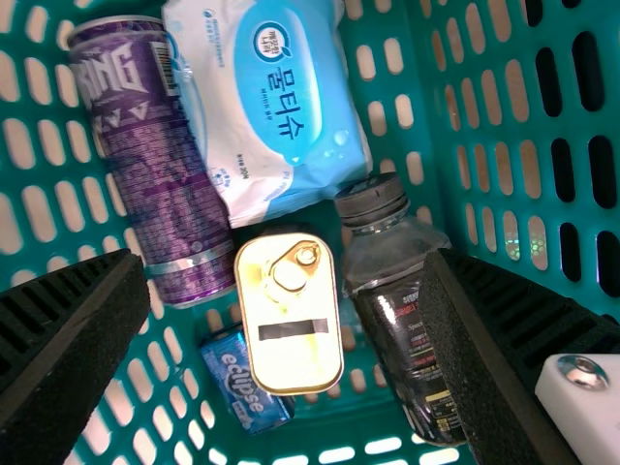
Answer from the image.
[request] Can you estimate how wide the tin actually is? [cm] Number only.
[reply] 5.7
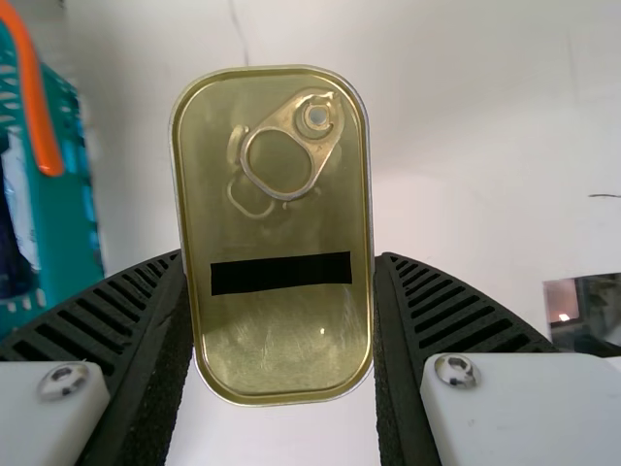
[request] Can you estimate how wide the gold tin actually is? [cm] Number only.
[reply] 5.6
